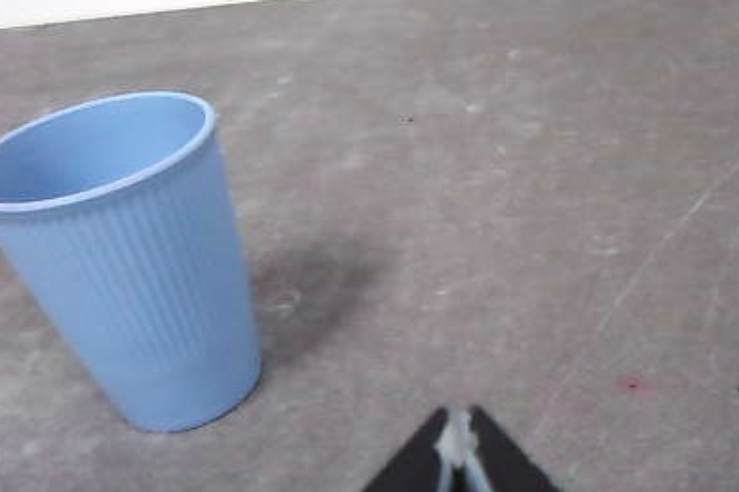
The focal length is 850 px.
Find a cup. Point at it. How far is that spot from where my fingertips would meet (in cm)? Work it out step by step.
Where the fingertips would meet: pixel (458, 428), depth ≈ 13.4 cm
Cup: pixel (124, 257), depth ≈ 26.7 cm
Ahead = object depth − fingertip depth = 26.7 − 13.4 = 13.3 cm
Right of the fingertips ≈ -10.4 cm
Down from the fingertips ≈ -2.8 cm
Total distance = √(ahead² + right² + down²) = √(13.3² + (-10.4)² + (-2.8)²) = 17.1 cm
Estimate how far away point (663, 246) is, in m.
0.365
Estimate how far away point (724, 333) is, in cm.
31.4
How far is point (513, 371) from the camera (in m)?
0.317
